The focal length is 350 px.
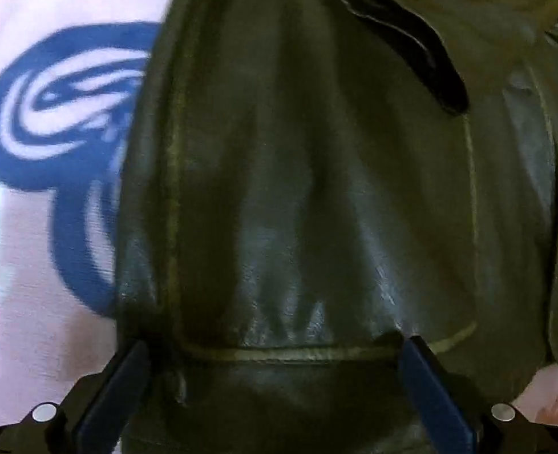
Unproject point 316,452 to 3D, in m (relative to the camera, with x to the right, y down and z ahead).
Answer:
(0.015, 0.088, 0.117)

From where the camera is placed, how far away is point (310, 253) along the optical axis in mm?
126

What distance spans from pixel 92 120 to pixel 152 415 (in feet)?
0.349

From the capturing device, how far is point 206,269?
0.372ft

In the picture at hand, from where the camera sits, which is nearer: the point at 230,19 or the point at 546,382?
the point at 230,19

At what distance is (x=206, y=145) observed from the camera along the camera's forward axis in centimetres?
11.7

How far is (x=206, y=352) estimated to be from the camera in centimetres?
11.0

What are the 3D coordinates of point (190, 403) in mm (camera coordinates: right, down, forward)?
(-30, 60, 107)

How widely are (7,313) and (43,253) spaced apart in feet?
0.084

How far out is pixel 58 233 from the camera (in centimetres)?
10.2

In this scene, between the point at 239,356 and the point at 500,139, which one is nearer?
the point at 239,356

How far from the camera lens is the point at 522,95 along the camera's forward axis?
201 millimetres

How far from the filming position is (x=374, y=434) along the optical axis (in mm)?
124

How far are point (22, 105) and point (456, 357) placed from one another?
0.215 m

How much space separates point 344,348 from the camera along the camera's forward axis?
12.5cm

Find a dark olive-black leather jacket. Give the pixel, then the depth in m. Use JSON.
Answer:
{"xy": [332, 191], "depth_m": 0.132}

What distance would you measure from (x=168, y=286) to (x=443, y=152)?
14.0cm
